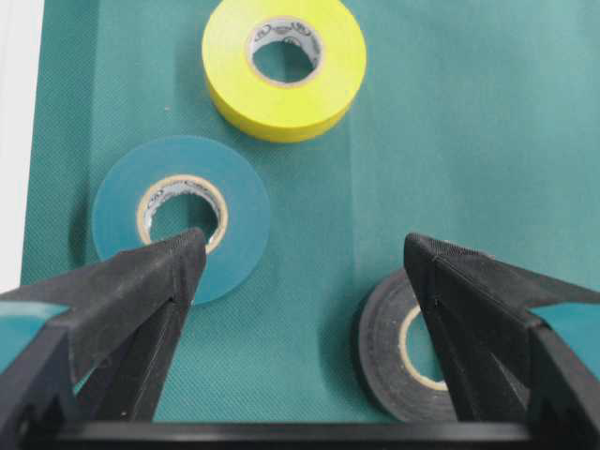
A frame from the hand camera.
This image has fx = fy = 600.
Question: the depth at the surface at x=134, y=131?
[A] 21.3 inches
[B] 10.7 inches
[C] 5.3 inches
Answer: [B] 10.7 inches

Question: Let me know the depth of the surface at x=333, y=315.
[A] 10.2 inches
[B] 37.5 inches
[C] 71.7 inches
[D] 19.6 inches
Answer: [A] 10.2 inches

Question: How far away from the viewer does the surface at x=198, y=103 sit?
[A] 18.1 inches
[B] 10.9 inches
Answer: [B] 10.9 inches

